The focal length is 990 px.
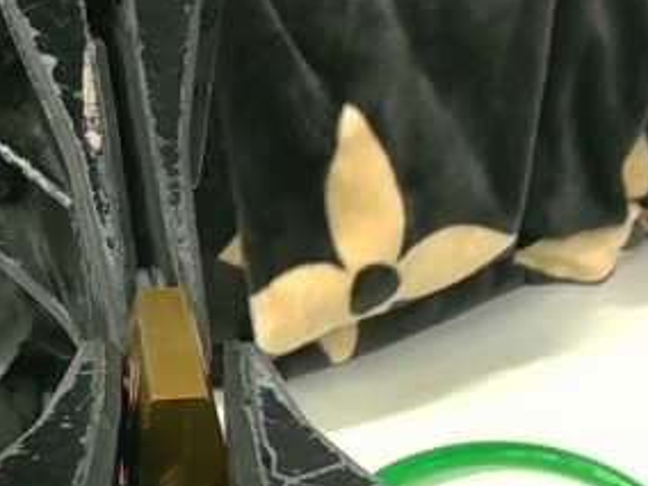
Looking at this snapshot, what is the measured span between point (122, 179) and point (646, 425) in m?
0.43

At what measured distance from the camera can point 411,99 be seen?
0.52m

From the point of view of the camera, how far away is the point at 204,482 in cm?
11.5

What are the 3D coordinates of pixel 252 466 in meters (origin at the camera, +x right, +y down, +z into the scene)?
(-0.007, 0.022, 0.095)

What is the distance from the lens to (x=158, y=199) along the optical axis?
170 mm

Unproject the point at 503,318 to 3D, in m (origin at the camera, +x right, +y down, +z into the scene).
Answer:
(0.104, 0.045, 0.612)

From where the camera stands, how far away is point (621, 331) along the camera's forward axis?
1.953 feet

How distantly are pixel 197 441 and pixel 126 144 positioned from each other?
0.248 ft

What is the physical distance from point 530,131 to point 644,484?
18.6 cm

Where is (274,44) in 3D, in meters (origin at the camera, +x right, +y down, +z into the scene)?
(-0.027, -0.102, 0.508)

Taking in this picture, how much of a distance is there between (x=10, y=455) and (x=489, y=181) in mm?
455

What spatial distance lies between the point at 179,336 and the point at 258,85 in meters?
0.39

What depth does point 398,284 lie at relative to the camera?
527 millimetres

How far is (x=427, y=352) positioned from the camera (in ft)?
1.95

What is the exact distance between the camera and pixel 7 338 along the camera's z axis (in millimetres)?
471

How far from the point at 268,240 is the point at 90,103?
34.8cm

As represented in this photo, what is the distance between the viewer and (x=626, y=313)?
1.989 feet

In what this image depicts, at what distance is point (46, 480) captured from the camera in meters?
0.09
